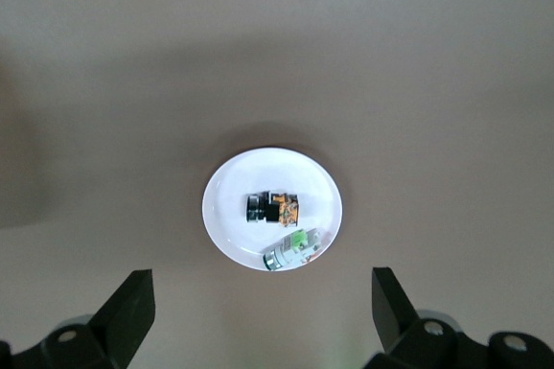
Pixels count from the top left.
**Question:** Compared with 10 in, is the plate at (229, 197) narrower? Return a boolean.
**Answer:** True

**Question:** What camera-frame translation would place the plate at (229, 197) exactly where the switch at (291, 250) is (left/right, up/down, forward/back)? In inches, please. Positive means right and up and forward.
**Answer:** 3.3, -2.7, -0.4

